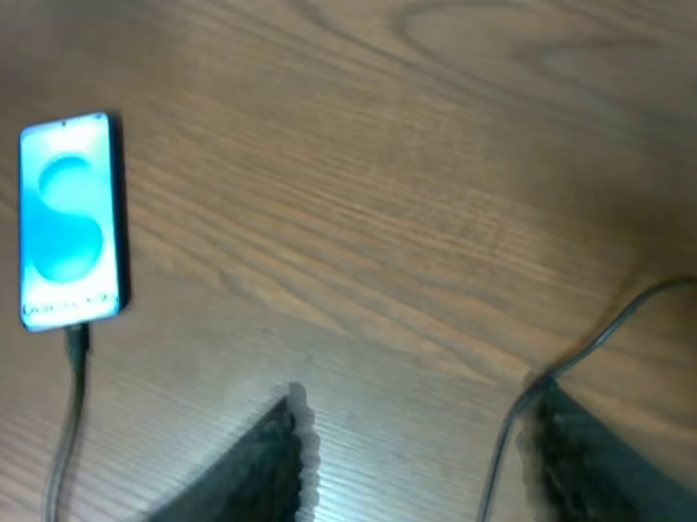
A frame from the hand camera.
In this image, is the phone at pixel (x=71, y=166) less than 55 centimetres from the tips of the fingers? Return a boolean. True
